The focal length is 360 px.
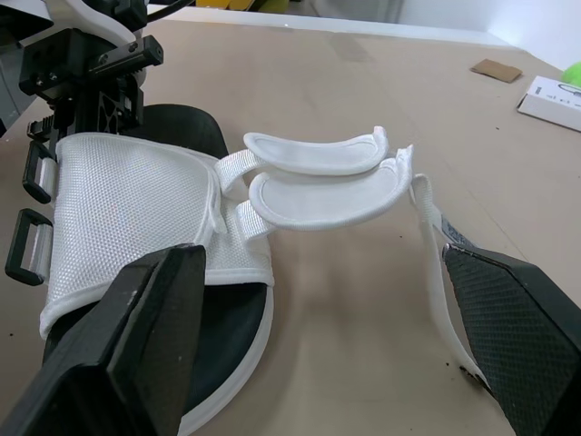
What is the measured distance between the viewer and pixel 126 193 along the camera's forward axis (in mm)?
156

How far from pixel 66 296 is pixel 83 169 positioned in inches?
2.42

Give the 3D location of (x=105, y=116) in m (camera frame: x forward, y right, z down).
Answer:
(0.196, -0.103, -0.057)

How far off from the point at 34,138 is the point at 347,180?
0.552ft

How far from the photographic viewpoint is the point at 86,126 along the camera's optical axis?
185 mm

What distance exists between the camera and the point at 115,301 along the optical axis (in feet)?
0.211

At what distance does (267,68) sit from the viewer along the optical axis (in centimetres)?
44.8

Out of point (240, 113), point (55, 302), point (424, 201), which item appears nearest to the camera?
point (55, 302)

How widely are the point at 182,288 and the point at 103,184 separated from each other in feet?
0.335

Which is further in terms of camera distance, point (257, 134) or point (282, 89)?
point (282, 89)

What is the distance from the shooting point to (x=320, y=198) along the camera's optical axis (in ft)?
0.534

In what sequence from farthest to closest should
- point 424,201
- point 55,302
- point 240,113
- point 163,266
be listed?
point 240,113 > point 424,201 > point 55,302 > point 163,266

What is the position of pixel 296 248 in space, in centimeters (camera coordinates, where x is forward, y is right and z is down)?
(22.4, 0.3, 1.8)

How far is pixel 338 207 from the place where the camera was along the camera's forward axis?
157 millimetres

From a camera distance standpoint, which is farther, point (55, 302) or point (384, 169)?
point (384, 169)

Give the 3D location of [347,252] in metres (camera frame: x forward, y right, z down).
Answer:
(0.226, 0.035, 0.021)

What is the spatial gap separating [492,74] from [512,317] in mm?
605

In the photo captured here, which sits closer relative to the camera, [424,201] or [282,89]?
[424,201]

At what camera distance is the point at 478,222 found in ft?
0.894

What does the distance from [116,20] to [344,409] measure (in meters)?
0.241

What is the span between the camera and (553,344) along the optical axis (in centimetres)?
6.1

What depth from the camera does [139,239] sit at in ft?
0.474

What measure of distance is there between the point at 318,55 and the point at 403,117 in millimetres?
199
